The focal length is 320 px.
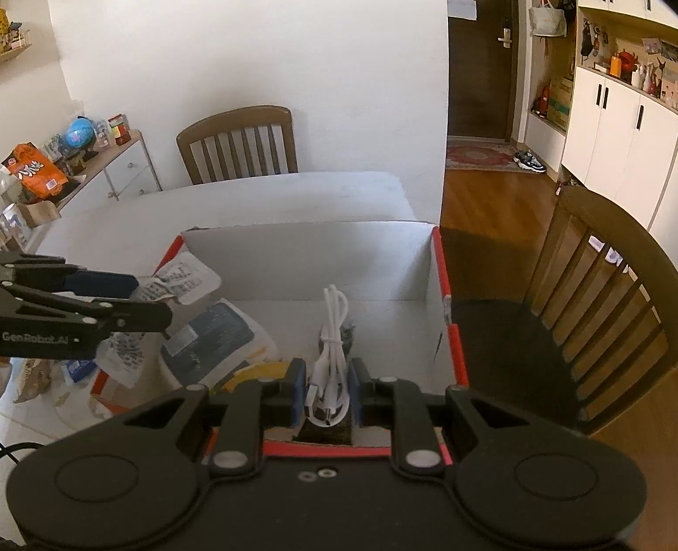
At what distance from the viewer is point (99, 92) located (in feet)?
3.225

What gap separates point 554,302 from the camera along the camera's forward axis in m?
0.676

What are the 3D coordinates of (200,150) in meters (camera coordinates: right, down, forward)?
(-0.547, -0.507, 1.158)

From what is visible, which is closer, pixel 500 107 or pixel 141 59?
pixel 141 59

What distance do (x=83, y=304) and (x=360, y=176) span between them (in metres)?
0.567

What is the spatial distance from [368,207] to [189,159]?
934 mm

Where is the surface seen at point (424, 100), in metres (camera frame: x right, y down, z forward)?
(0.332, -0.678, 1.107)

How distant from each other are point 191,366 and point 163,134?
1.301 meters

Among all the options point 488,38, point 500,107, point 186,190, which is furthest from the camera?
point 500,107

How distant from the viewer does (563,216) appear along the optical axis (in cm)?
58.6

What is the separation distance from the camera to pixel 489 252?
62.48 inches

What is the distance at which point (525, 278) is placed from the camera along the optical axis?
1.442 metres

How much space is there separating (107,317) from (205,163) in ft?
4.046

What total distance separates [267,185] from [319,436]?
1.691 ft

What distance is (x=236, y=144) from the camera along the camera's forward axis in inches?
47.27

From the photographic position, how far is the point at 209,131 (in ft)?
3.592

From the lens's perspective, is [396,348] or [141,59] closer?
[396,348]

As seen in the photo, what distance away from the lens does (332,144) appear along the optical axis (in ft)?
4.083

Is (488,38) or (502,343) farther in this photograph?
(488,38)

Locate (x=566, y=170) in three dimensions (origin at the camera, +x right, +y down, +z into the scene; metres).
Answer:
(1.736, -0.815, 1.961)

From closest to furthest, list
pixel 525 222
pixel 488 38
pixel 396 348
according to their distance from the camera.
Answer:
pixel 396 348, pixel 525 222, pixel 488 38

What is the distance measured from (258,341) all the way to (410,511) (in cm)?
28.6

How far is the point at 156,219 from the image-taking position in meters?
0.593
